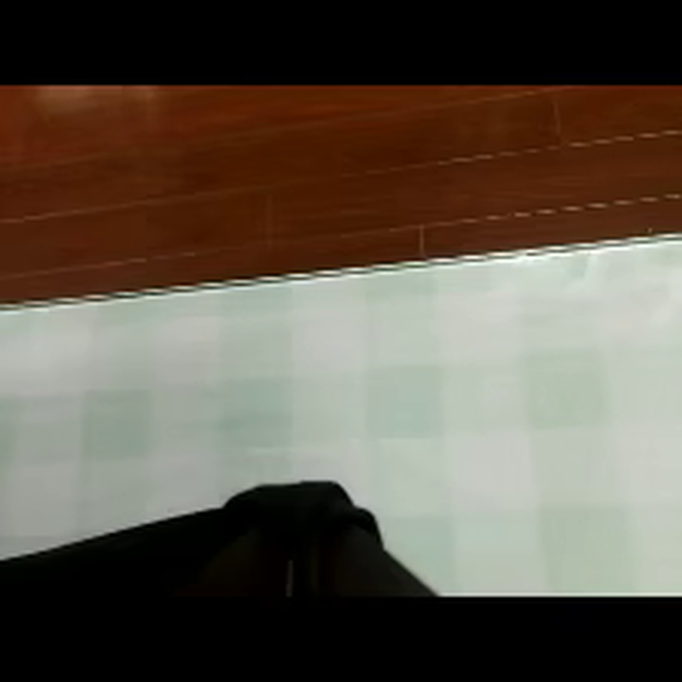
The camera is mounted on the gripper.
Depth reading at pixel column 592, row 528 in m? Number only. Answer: 0.321
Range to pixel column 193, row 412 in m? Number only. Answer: 0.376
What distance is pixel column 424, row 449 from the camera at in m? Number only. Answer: 0.348
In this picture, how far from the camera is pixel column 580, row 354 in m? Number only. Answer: 0.352
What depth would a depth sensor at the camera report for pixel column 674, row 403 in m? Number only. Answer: 0.334
